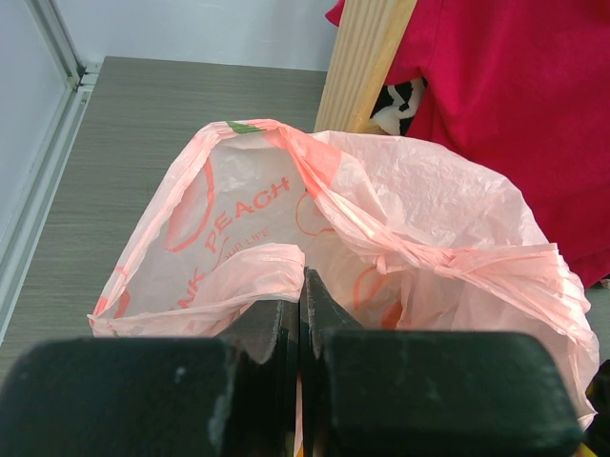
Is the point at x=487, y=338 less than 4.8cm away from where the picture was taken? yes
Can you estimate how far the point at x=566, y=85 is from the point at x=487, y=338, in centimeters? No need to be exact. 41cm
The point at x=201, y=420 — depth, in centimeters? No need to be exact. 3cm
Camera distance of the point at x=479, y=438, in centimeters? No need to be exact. 3cm
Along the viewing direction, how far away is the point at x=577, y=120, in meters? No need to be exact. 0.36m
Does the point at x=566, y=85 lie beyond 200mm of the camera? yes
